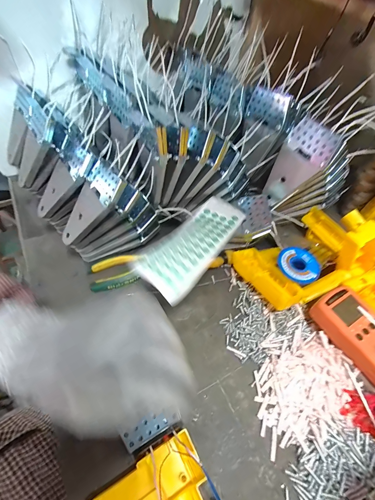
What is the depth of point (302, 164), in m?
0.368
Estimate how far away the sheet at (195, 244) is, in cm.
30.2
